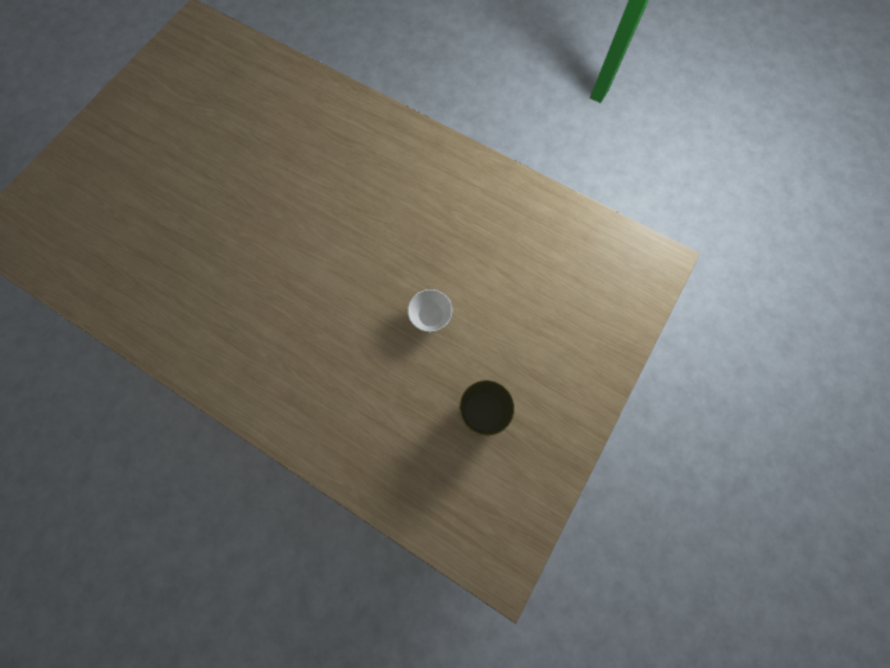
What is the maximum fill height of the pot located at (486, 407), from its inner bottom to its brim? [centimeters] about 9.6 cm
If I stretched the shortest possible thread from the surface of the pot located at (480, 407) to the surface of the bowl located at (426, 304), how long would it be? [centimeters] about 16.8 cm
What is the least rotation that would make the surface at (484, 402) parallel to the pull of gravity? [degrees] about 90 degrees
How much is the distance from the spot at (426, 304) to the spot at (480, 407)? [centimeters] about 30.6 cm
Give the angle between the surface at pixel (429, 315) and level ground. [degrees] about 1 degree
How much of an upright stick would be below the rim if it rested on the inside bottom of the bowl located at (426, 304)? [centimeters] about 4.2 cm
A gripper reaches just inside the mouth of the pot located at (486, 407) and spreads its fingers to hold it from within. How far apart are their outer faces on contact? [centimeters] about 12.1 cm
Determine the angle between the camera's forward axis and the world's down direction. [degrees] about 15 degrees
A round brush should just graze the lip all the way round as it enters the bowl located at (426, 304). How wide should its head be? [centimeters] about 10.9 cm
